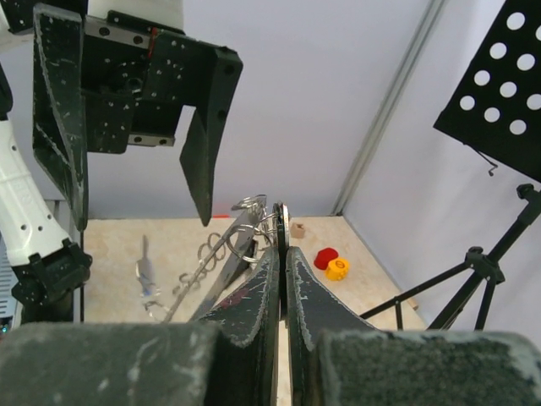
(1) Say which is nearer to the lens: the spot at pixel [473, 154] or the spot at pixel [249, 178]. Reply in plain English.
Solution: It's the spot at pixel [473, 154].
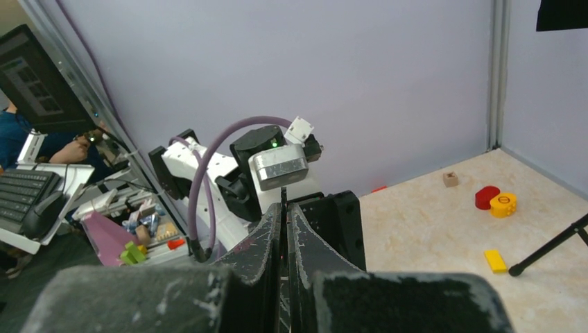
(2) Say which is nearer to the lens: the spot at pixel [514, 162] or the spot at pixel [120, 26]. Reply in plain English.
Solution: It's the spot at pixel [120, 26].
